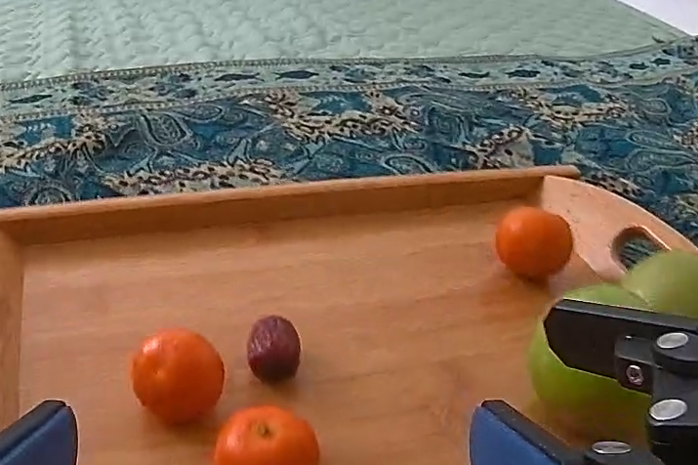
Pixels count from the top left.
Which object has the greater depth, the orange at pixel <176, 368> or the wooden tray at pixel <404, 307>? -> wooden tray
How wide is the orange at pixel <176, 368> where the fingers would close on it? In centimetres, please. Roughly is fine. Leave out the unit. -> 3
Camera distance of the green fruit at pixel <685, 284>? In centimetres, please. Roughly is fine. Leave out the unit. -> 28
